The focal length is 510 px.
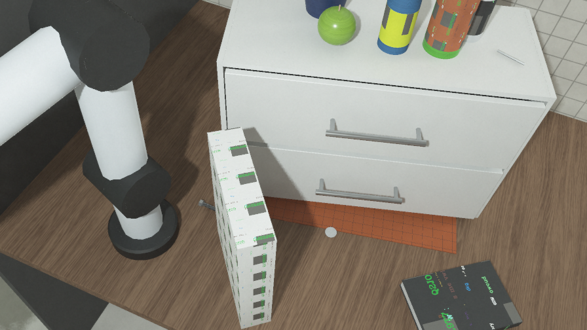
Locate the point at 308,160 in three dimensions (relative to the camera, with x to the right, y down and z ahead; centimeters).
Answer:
(2.7, -0.9, 93.9)

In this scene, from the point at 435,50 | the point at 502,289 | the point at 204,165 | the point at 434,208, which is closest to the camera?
the point at 435,50

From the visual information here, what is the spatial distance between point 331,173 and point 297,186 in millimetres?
82

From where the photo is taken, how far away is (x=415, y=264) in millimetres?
985

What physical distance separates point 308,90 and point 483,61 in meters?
0.287

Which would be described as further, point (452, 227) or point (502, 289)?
point (452, 227)

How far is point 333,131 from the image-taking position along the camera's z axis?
826 mm

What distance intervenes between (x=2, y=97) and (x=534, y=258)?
94.4 centimetres

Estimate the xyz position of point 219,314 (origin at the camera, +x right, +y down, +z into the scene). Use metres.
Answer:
(-0.130, 0.263, 0.902)

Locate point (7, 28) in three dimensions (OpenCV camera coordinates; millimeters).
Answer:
(-474, -227, 853)

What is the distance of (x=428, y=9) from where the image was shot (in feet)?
2.956

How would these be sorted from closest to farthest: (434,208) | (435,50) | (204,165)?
(435,50) → (434,208) → (204,165)

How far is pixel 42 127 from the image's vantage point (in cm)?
101.8

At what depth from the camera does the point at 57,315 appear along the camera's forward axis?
132.4cm

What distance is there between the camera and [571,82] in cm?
125.6

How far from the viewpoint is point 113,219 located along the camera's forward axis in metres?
0.964

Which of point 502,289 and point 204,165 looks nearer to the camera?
point 502,289

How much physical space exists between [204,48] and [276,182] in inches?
19.72

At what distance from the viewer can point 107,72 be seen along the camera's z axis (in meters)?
0.615

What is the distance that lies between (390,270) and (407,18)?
46.7cm

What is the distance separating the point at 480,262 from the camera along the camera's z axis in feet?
3.197

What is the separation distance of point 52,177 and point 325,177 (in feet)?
1.840
